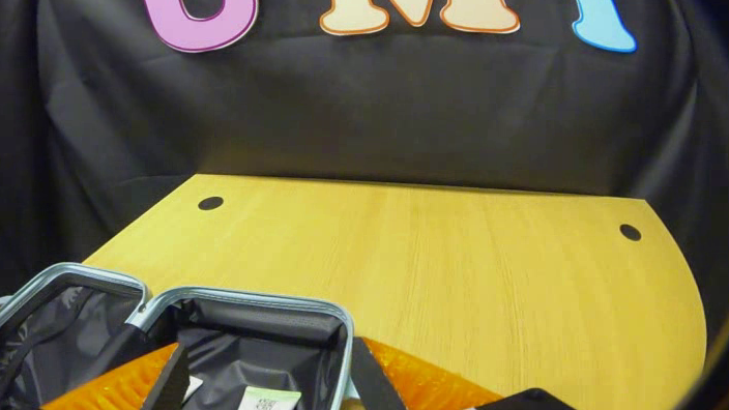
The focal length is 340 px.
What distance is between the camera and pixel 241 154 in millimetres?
683

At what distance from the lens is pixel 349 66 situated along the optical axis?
56.5cm

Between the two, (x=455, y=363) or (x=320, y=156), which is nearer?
(x=455, y=363)

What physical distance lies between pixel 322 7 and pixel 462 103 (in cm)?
32.2

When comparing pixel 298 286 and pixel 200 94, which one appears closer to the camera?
pixel 298 286

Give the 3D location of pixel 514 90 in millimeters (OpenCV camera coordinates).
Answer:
(308, -240, 570)

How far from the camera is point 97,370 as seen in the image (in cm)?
20.8

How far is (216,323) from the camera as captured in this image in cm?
33.9

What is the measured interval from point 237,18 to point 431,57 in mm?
368

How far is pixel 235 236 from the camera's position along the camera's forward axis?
0.560 meters

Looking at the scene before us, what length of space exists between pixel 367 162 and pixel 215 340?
1.570ft

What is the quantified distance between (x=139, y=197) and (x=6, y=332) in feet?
1.998

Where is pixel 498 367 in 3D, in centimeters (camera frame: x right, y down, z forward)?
(17.1, 20.4, 32.3)

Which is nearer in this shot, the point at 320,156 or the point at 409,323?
the point at 409,323

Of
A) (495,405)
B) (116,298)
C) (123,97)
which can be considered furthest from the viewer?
(123,97)

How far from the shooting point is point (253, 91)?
1.951 ft

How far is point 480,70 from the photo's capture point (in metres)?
0.557

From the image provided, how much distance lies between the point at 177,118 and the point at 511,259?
0.730m

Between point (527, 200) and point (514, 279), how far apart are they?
0.869 ft

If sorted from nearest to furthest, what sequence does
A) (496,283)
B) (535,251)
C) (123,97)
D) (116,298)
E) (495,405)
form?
1. (495,405)
2. (116,298)
3. (496,283)
4. (535,251)
5. (123,97)

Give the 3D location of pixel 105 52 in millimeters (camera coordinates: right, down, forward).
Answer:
(-570, -422, 521)

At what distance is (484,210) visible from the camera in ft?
2.008

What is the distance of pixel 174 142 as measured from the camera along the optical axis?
665 mm
